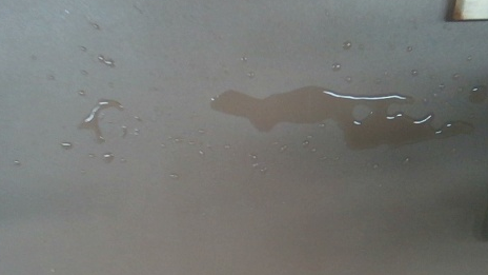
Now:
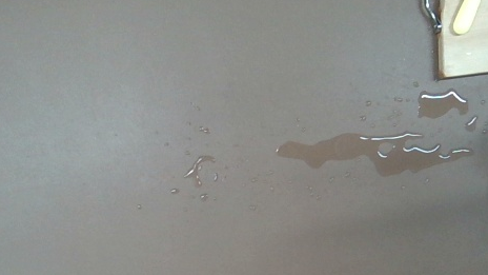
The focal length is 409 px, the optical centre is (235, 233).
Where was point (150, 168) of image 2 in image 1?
[29, 110]
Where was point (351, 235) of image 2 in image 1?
[301, 220]
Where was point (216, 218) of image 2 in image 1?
[125, 186]
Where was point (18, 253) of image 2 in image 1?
out of view
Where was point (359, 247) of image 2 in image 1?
[308, 234]
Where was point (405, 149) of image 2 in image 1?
[387, 115]
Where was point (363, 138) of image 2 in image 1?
[333, 95]
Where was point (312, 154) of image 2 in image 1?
[261, 111]
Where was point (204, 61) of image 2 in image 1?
out of view
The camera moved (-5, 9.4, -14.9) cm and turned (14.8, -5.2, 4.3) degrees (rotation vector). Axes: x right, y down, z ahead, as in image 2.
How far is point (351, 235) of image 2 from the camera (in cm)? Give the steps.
Match in image 1: (301, 220)
Lens distortion: small
With the camera's turn undone = (301, 220) rotated by (-14.8, 5.2, -4.3) degrees = (345, 321)
Shift in y = 321 - 235 = 86 px
Pixels from centre = 321 - 233 = 88 px
Depth = (focal length * move down - pixels from centre * move ahead) / shift = (409 * 9.4 - 88 * (-14.9)) / 86 = (3844.6 - (-1311.2)) / 86 = 5155.8 / 86 = 60.0 cm
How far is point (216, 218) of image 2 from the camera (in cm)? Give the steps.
Match in image 1: (125, 186)
Lens distortion: small
With the camera's turn undone = (125, 186) rotated by (-14.8, 5.2, -4.3) degrees = (164, 299)
Shift in y = 299 - 218 = 81 px
Pixels from centre = 299 - 233 = 66 px
Depth = (focal length * move down - pixels from centre * move ahead) / shift = (409 * 9.4 - 66 * (-14.9)) / 81 = (3844.6 - (-983.4)) / 81 = 4828 / 81 = 59.6 cm
